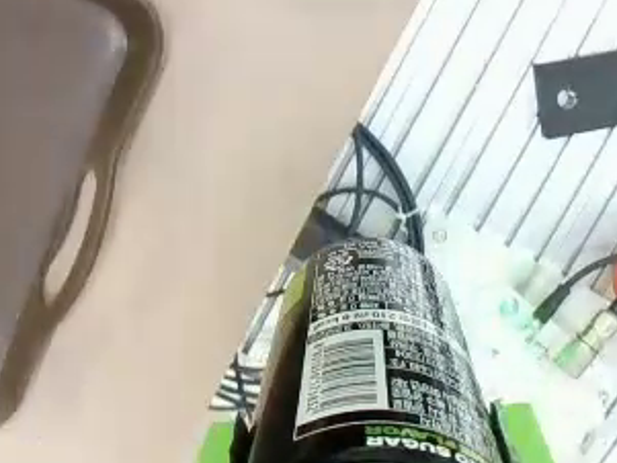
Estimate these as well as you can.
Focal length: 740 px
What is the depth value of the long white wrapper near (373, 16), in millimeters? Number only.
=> long white wrapper not visible
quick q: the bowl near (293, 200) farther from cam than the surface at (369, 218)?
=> no bowl visible
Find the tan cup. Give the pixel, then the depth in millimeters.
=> tan cup not found
